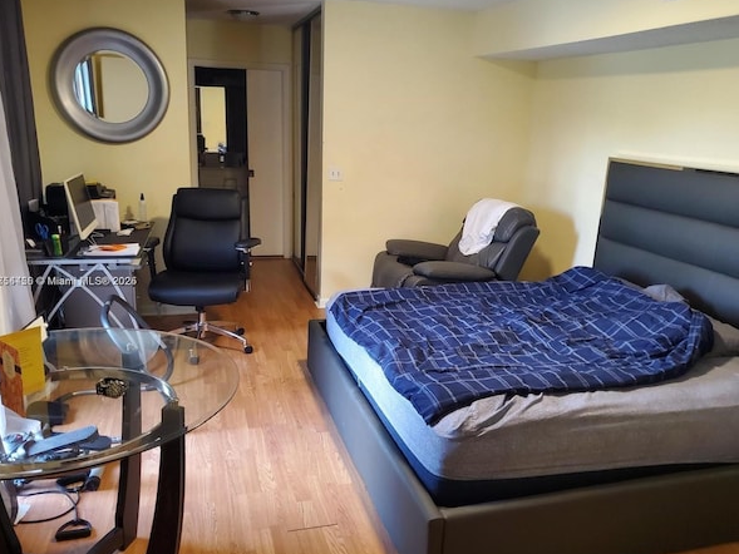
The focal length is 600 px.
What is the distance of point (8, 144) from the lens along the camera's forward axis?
3004mm

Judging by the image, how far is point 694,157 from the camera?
10.9 ft

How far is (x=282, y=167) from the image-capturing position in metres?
6.21

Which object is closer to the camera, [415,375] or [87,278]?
[415,375]

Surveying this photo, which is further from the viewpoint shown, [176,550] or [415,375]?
[415,375]

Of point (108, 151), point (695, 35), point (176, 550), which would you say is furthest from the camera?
point (108, 151)

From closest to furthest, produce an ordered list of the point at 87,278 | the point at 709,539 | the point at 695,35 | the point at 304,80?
1. the point at 709,539
2. the point at 695,35
3. the point at 87,278
4. the point at 304,80

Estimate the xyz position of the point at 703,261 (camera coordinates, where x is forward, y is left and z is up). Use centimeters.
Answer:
(314, -177, 8)

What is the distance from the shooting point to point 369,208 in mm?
4802

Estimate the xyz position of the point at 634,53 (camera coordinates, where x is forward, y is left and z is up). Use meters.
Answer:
(3.72, -1.66, 1.40)

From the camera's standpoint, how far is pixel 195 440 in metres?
2.95

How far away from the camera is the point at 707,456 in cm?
225

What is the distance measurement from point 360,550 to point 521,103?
3.85 metres

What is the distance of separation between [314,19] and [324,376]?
10.2 ft

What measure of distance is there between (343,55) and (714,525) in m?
3.72

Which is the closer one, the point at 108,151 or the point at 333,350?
the point at 333,350

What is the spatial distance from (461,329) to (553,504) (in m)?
1.06

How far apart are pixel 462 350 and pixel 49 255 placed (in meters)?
2.41

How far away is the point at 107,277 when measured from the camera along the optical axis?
11.9 ft

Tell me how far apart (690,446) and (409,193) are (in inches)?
122

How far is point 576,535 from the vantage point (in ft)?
6.87

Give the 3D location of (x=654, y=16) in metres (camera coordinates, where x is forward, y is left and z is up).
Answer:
(2.87, -1.38, 1.26)

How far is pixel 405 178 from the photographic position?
484 centimetres
